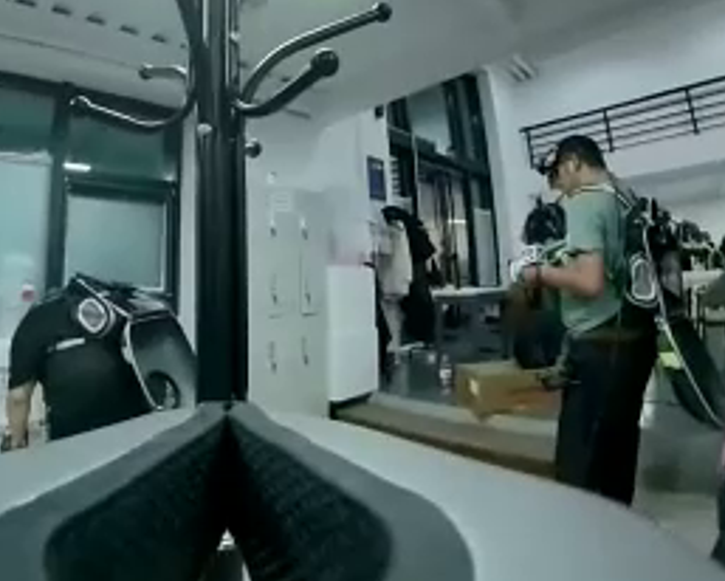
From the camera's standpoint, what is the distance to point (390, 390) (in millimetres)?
3948

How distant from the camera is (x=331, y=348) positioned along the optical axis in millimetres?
3334

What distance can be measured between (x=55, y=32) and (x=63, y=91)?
538mm

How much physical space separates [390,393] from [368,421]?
53.9 centimetres

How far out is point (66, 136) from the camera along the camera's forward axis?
2348 mm

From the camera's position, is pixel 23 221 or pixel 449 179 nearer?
pixel 23 221

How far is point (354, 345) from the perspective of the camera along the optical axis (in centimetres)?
349.9

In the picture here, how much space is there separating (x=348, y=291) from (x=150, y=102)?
2.20 metres

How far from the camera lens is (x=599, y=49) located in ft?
20.57

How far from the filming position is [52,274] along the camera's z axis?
2345 mm

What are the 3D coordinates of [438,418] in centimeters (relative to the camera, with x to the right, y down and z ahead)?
(58.8, 96.5, 337.3)

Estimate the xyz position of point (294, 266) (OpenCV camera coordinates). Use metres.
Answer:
(-0.475, -0.164, 3.049)

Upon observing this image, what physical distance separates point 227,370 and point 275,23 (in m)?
2.87

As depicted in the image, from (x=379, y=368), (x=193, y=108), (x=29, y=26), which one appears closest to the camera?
(x=193, y=108)

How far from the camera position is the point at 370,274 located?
11.910 feet

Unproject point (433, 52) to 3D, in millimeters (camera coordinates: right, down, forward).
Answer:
(620, -1749, 2990)

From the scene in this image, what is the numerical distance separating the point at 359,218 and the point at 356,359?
1.21 meters

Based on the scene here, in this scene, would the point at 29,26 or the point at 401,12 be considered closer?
the point at 29,26

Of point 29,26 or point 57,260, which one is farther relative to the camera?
point 57,260

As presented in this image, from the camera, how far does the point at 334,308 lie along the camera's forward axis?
3.34 metres

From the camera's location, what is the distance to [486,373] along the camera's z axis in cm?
306.8

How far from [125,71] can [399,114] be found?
12.502 feet

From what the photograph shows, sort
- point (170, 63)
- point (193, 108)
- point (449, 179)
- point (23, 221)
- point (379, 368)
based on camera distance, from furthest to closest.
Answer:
point (449, 179) → point (379, 368) → point (170, 63) → point (23, 221) → point (193, 108)
